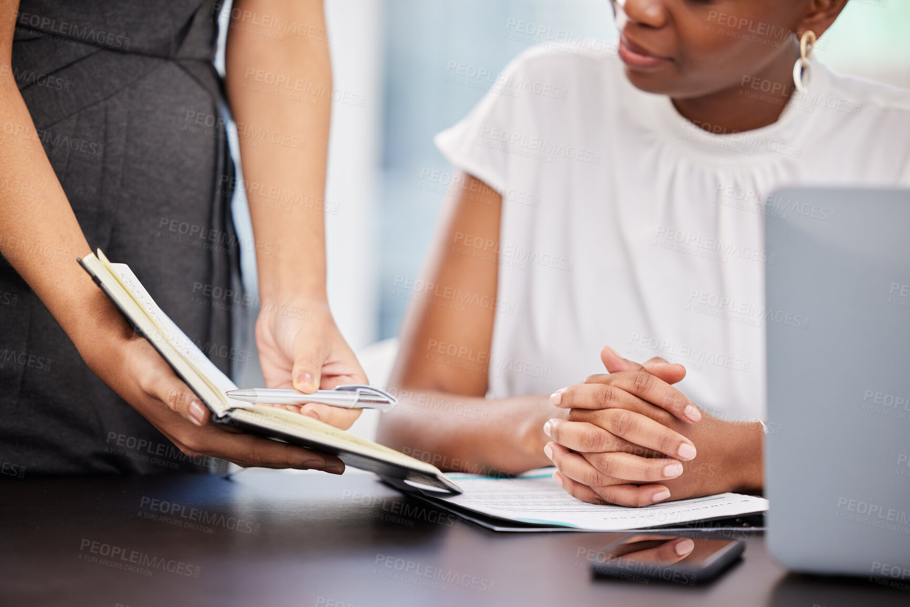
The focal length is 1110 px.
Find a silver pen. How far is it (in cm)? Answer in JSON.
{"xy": [319, 397], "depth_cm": 71.1}
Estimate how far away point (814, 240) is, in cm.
57.0
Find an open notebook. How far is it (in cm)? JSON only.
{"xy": [246, 410], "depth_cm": 62.8}
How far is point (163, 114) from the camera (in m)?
0.921
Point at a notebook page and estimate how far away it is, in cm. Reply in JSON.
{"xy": [582, 514], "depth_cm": 74.2}
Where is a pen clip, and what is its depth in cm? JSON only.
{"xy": [370, 395], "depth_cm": 73.5}
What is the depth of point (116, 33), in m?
0.900
